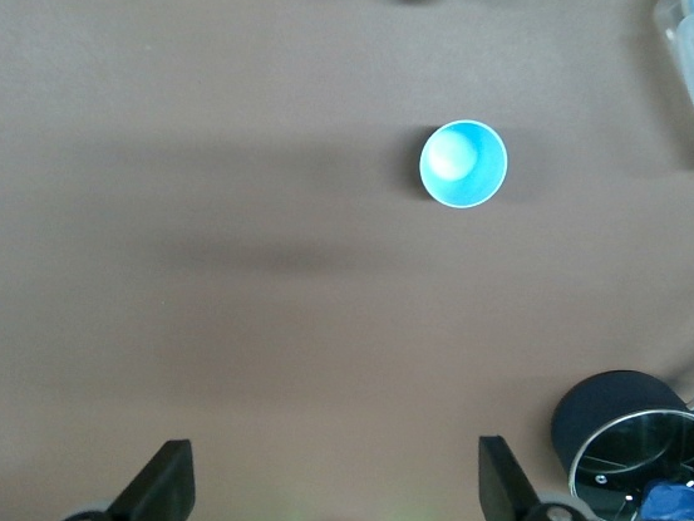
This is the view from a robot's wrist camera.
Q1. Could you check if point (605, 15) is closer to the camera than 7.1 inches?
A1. No.

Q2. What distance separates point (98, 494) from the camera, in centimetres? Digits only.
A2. 68.2

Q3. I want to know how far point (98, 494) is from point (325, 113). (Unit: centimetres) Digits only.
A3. 60.4

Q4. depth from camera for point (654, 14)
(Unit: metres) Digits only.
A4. 0.440

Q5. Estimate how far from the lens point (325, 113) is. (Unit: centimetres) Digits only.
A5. 49.6

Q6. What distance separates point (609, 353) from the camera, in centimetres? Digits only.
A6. 55.3

